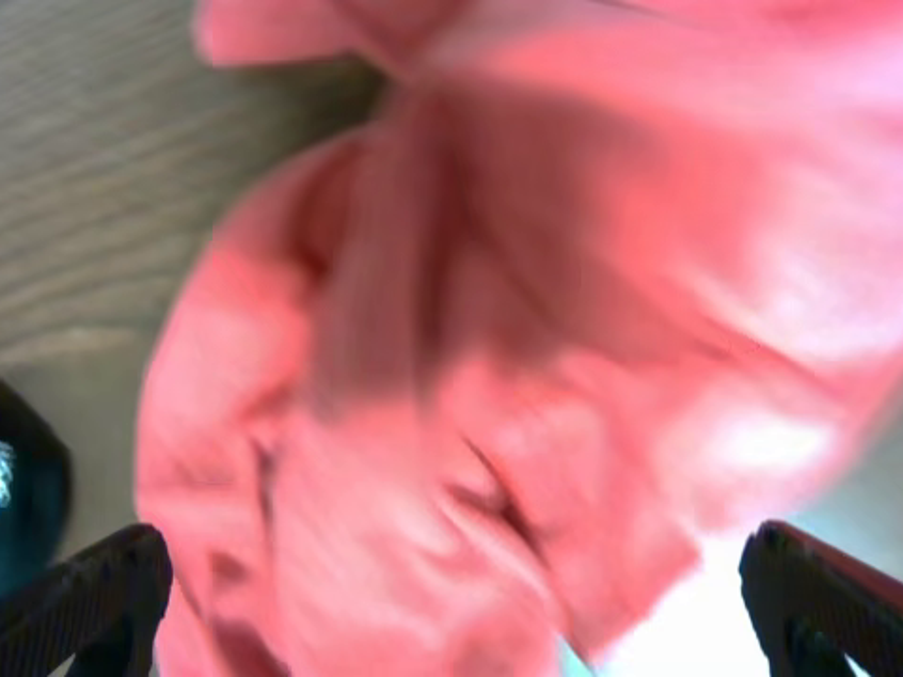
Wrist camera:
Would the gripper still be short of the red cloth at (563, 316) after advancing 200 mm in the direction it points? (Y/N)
N
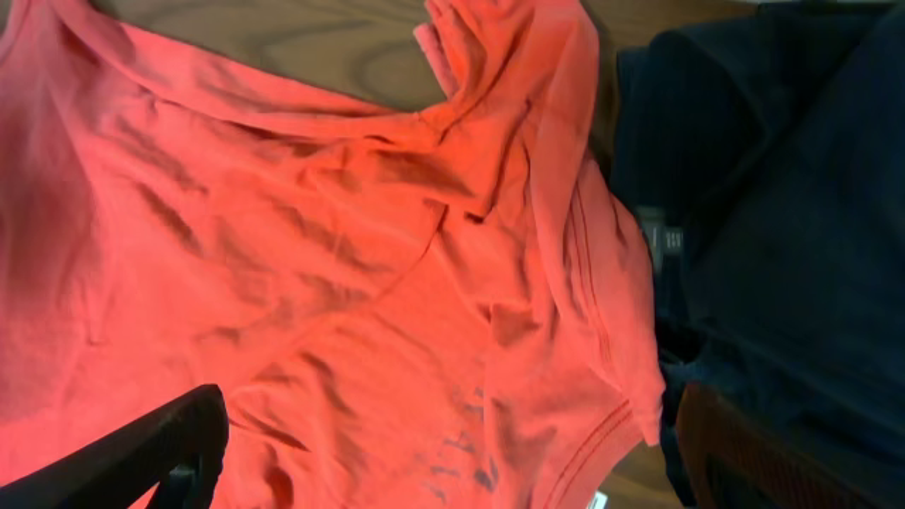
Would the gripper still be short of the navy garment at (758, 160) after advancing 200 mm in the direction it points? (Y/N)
N
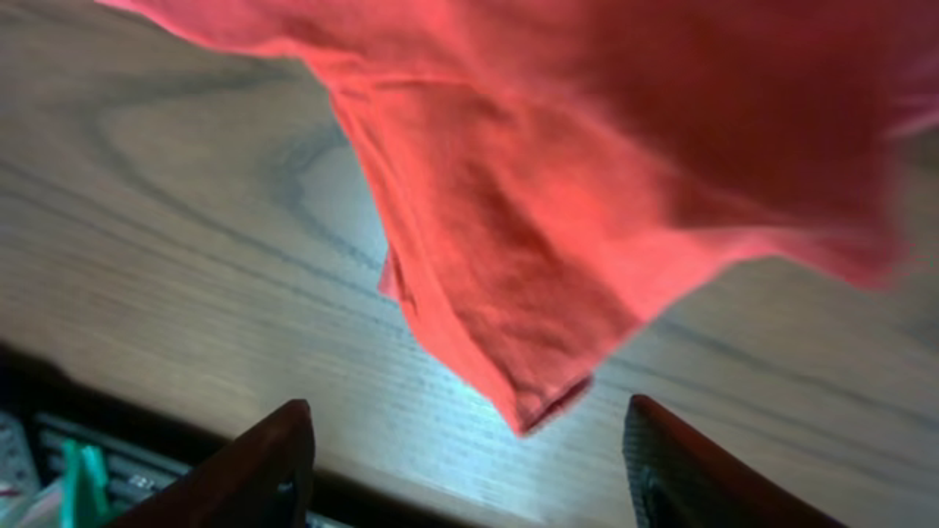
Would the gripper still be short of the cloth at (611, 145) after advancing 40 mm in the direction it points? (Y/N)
Y
